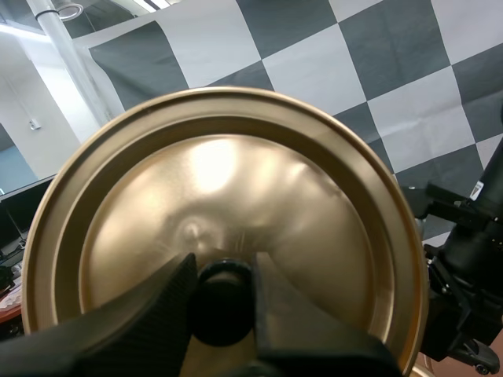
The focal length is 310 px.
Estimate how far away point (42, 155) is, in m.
3.644
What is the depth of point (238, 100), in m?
0.146
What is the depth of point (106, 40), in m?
0.607
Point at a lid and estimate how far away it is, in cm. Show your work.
Location: (215, 173)
Opposite edges: (44, 199), (419, 241)
Apparent span = √((419 - 44)² + (241 - 199)²) = 377 px
Physical span ≈ 17.2 cm
Depth = focal length · physical span / apparent span = 310 · 17.2 / 377 = 14.1 cm
